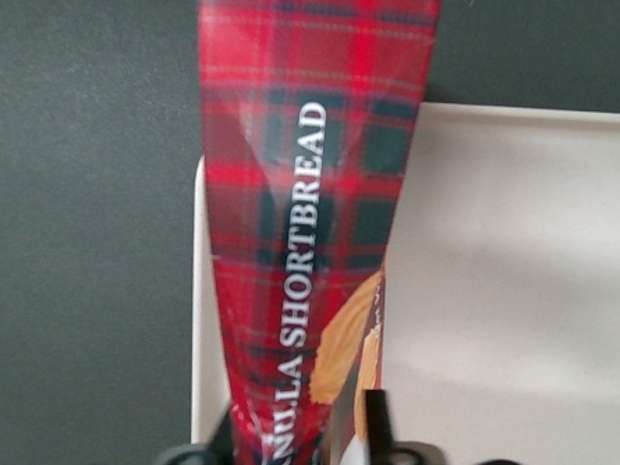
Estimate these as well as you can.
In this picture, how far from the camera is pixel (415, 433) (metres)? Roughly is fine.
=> 0.22
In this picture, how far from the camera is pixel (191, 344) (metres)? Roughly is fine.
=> 0.22
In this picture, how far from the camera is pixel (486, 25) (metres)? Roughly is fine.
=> 0.20
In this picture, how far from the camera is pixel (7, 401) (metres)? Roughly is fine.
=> 0.22
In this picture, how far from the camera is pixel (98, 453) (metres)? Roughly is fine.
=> 0.22
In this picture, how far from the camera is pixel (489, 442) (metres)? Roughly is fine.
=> 0.21
